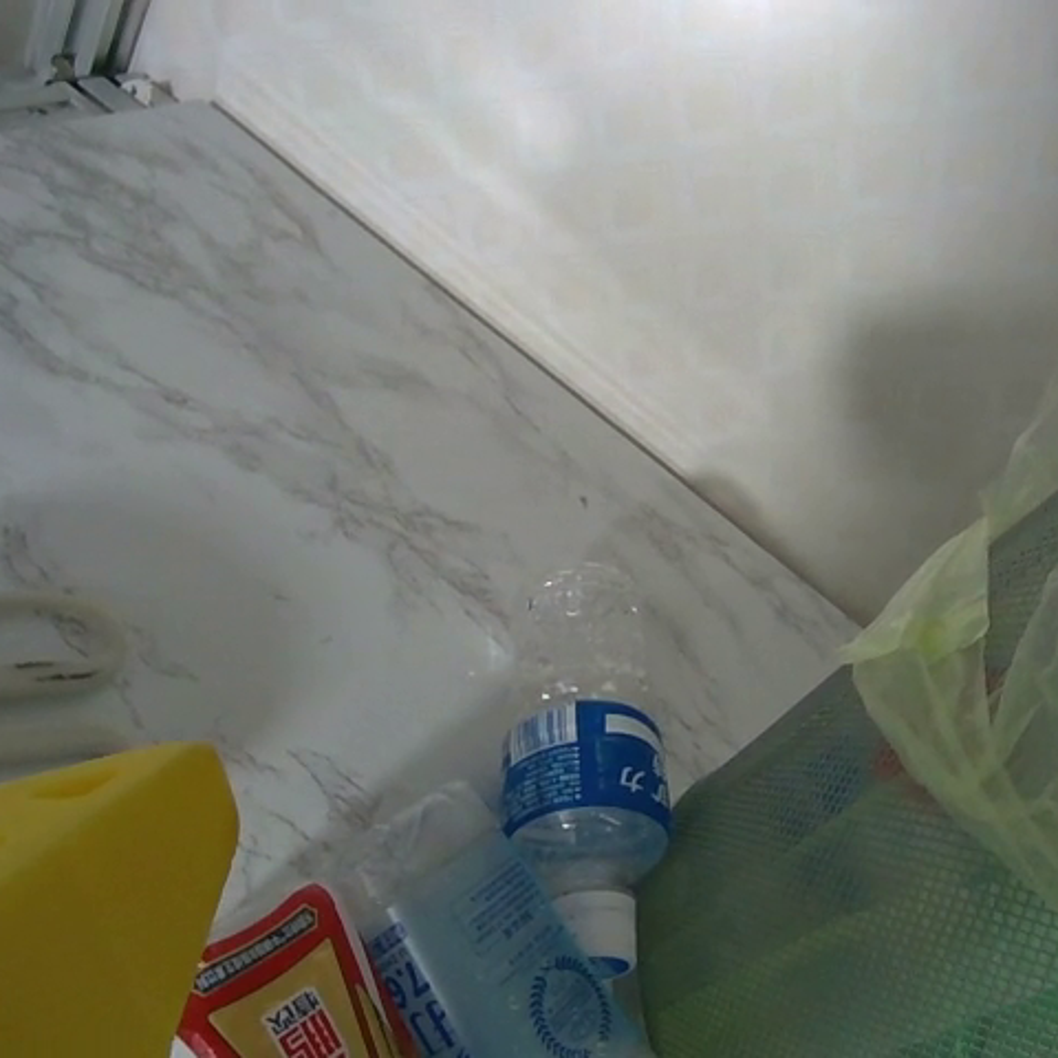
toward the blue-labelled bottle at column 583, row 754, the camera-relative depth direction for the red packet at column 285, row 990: farther
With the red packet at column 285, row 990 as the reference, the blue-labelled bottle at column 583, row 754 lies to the right in the picture.
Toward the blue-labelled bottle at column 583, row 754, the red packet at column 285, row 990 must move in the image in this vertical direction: up.
